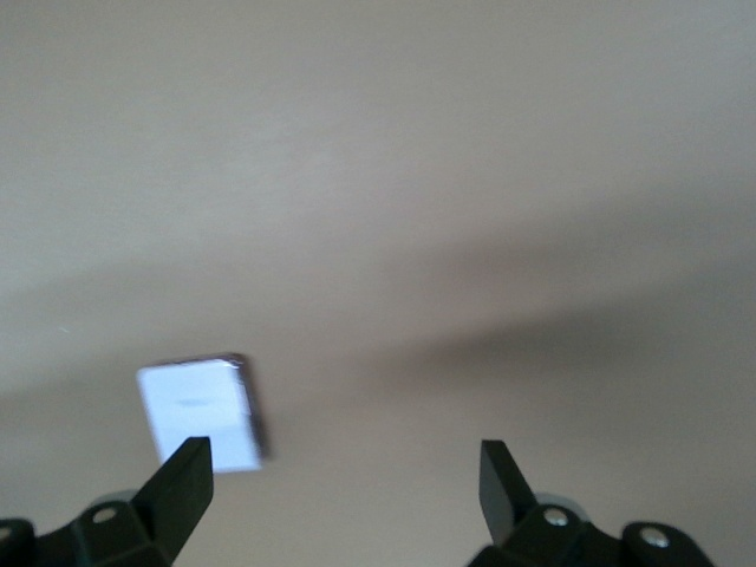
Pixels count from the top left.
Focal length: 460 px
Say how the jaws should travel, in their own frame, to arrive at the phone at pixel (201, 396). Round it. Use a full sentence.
In the end effector's own frame, reaching the phone at pixel (201, 396) takes a move of 0.12 m to the left, 0.04 m down and 0.16 m forward.
